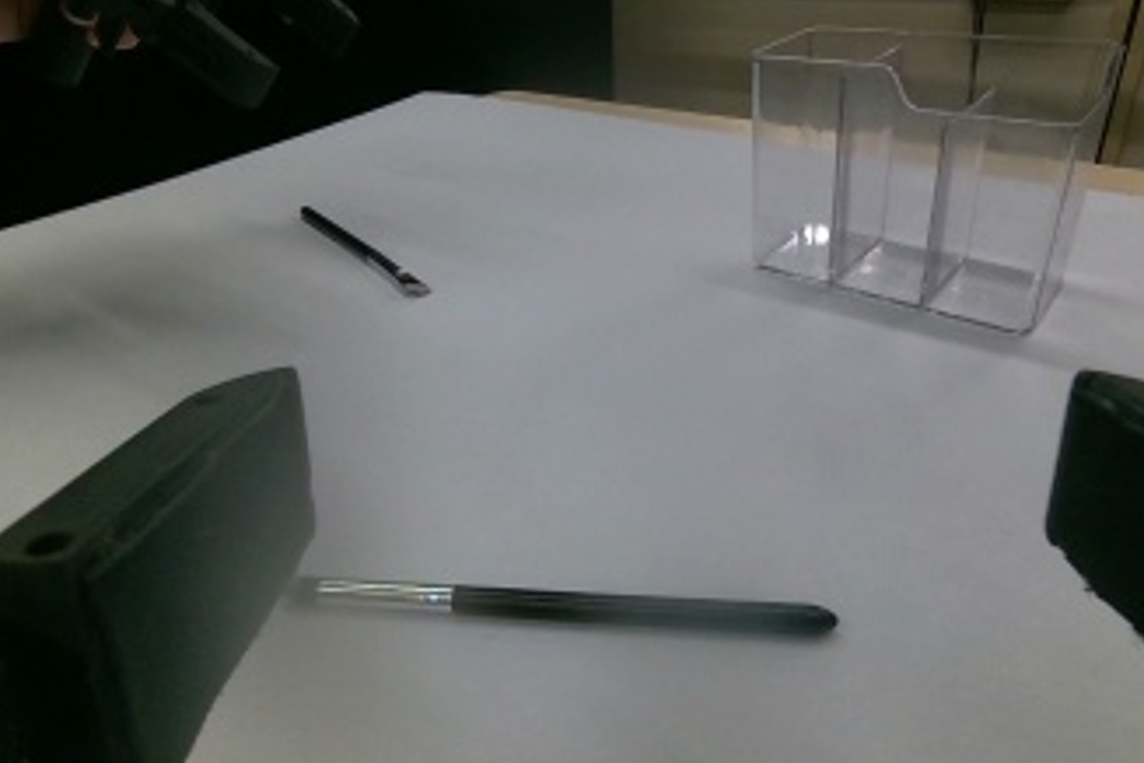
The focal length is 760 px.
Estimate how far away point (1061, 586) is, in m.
0.201
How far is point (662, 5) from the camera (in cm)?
176.0
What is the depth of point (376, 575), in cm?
22.7
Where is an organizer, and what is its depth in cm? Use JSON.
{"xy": [925, 176], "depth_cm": 29.4}
